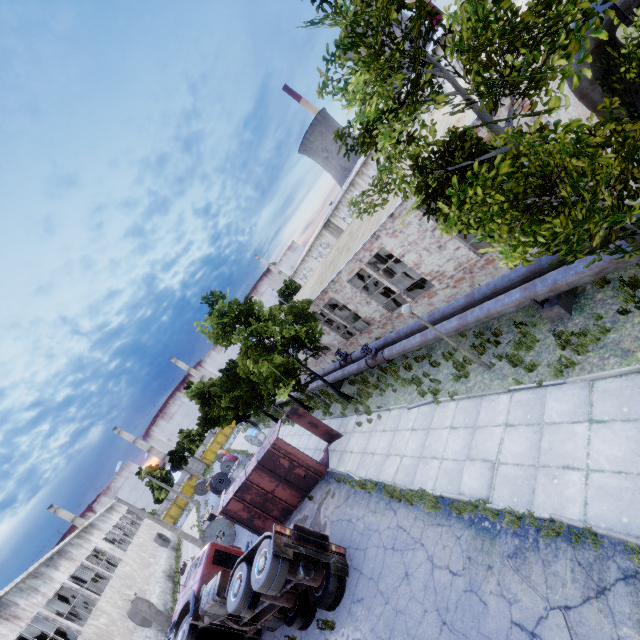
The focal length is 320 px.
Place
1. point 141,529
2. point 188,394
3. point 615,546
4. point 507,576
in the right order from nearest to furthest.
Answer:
point 615,546
point 507,576
point 141,529
point 188,394

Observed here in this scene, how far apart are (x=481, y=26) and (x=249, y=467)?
1801 centimetres

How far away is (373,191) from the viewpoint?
6016 millimetres

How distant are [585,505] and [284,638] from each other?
11036 millimetres

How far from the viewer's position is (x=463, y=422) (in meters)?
9.71

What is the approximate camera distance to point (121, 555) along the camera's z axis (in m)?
29.1

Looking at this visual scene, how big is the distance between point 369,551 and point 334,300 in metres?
17.6

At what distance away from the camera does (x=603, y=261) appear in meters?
7.14

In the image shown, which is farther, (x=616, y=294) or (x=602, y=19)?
(x=616, y=294)

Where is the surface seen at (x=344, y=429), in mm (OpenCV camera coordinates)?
(1315, 5876, 17172)

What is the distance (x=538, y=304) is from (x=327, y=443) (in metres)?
13.2

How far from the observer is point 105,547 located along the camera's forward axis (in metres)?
28.8

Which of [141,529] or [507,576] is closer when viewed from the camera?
[507,576]

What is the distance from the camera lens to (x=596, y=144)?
422 cm

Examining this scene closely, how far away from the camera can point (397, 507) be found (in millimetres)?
10008

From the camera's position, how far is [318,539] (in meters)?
10.5

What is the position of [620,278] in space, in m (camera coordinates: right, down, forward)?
(7.46, -1.03, 7.95)

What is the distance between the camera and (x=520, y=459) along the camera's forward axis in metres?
7.40

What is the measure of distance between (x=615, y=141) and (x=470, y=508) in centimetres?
752

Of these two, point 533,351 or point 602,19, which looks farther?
point 533,351

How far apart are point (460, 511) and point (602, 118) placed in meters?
8.16

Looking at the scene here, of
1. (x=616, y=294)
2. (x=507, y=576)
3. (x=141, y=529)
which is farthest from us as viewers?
(x=141, y=529)

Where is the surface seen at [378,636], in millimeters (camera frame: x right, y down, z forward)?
(1440, 7789, 7875)
